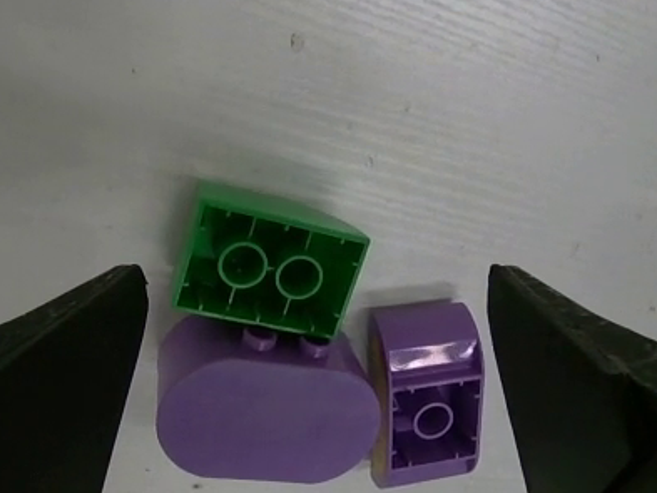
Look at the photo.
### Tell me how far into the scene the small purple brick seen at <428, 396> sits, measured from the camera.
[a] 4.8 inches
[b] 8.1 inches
b

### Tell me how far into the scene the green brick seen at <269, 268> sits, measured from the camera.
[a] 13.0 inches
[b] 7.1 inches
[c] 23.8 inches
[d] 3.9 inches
b

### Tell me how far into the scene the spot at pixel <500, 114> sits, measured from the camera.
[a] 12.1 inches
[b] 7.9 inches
b

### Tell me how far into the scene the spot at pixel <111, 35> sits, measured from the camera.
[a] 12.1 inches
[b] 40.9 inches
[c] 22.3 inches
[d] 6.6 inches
d

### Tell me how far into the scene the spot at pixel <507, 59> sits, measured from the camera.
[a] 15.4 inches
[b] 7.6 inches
b

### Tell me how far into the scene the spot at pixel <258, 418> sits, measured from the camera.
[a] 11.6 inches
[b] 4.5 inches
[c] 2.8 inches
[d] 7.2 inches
d

